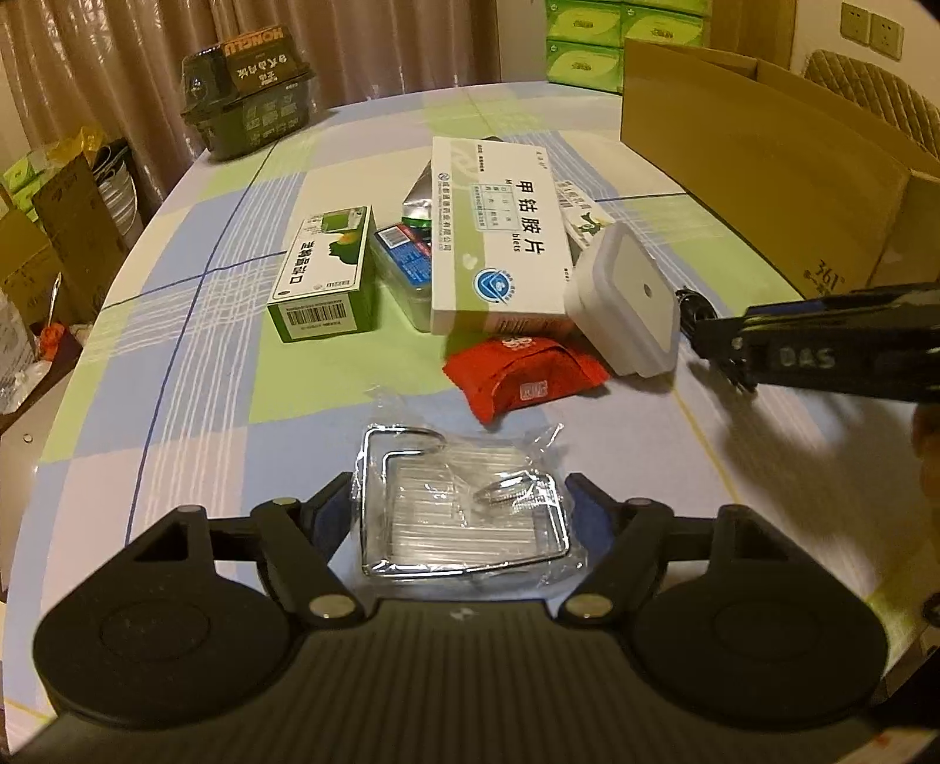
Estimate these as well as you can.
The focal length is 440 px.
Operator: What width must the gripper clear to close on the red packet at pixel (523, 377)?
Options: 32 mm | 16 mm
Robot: 32 mm
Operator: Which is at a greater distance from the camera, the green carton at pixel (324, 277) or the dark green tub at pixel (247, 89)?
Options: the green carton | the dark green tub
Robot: the dark green tub
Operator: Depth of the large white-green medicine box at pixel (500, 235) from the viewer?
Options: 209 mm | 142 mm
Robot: 209 mm
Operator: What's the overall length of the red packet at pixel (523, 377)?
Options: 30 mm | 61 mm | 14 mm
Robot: 61 mm
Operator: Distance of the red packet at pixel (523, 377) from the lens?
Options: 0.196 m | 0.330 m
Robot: 0.196 m
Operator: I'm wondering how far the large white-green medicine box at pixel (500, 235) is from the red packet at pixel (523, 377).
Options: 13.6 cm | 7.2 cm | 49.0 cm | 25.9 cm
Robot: 7.2 cm
